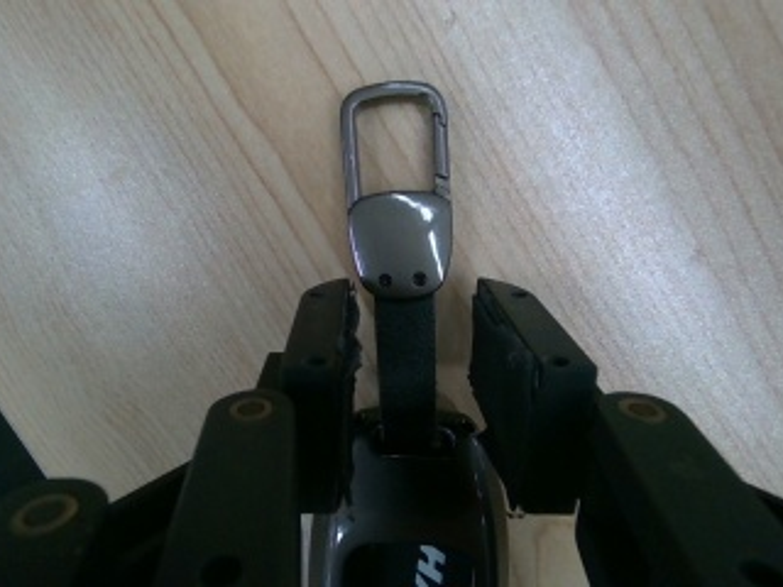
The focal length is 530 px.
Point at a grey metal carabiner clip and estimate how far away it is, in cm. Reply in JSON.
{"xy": [400, 221], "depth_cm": 9.9}
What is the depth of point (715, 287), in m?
0.111
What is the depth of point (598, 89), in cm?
10.7
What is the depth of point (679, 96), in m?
0.106
